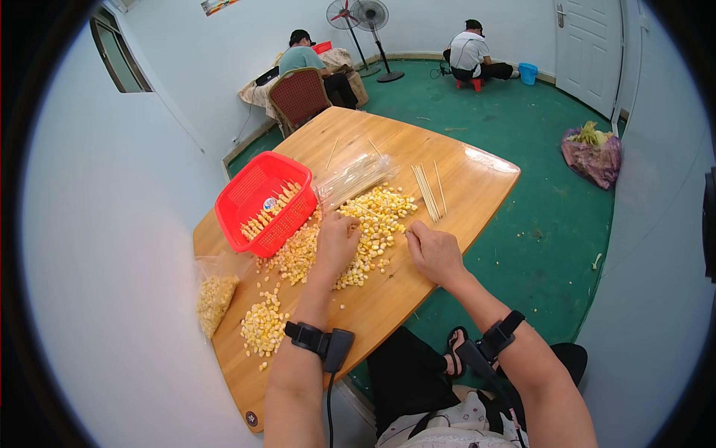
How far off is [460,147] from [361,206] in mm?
278

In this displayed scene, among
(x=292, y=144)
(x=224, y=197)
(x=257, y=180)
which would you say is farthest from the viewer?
(x=292, y=144)

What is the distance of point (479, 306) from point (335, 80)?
214.8cm

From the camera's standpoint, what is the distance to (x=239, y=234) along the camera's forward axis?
513mm

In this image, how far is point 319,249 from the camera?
1.168 ft

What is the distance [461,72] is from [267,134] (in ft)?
8.54

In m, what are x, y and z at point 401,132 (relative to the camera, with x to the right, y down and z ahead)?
(0.079, -0.256, 0.592)

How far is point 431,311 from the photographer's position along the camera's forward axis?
1.00 metres

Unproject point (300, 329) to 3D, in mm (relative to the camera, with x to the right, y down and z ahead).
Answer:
(-102, 146, 288)

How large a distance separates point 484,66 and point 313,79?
1.83 metres

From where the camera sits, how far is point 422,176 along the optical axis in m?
0.47

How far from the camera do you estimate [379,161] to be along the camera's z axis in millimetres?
508

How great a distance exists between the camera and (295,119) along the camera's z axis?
166.2cm

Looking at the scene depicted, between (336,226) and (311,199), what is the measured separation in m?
0.17

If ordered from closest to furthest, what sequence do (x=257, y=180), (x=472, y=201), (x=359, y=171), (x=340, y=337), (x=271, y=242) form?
(x=340, y=337), (x=472, y=201), (x=271, y=242), (x=359, y=171), (x=257, y=180)

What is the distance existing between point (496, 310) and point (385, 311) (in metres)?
0.17

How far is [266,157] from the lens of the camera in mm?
599

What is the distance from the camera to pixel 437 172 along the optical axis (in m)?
0.47

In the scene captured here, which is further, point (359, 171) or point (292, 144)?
point (292, 144)

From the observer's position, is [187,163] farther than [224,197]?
Yes

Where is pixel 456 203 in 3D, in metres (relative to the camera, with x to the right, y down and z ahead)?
(0.157, -0.041, 0.412)

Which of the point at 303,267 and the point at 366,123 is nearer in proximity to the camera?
the point at 303,267

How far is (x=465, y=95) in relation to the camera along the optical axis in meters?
1.97
